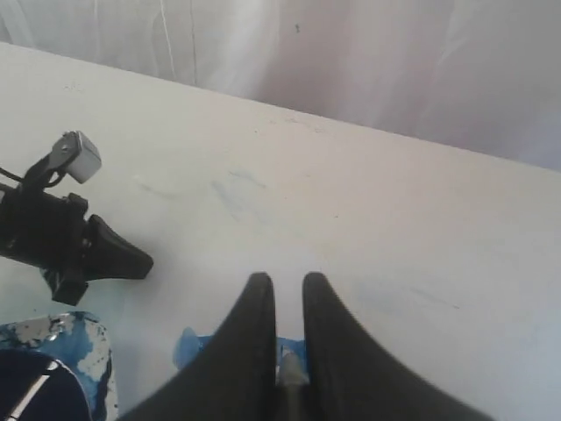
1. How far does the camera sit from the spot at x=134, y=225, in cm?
~50.8 centimetres.
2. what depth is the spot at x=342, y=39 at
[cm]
~67.2 centimetres.
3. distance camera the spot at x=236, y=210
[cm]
~53.3 centimetres.
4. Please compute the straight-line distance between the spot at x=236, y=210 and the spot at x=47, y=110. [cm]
~35.8 centimetres.
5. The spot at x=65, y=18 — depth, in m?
~0.834 metres.
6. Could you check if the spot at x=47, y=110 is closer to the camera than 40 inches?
Yes.
